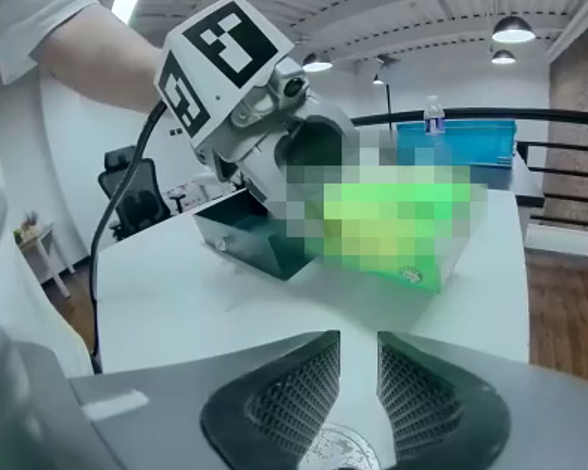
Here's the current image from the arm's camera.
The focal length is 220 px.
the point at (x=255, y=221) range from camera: 453 mm
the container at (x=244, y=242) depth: 294 mm
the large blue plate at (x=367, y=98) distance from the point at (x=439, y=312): Can't see any large blue plate
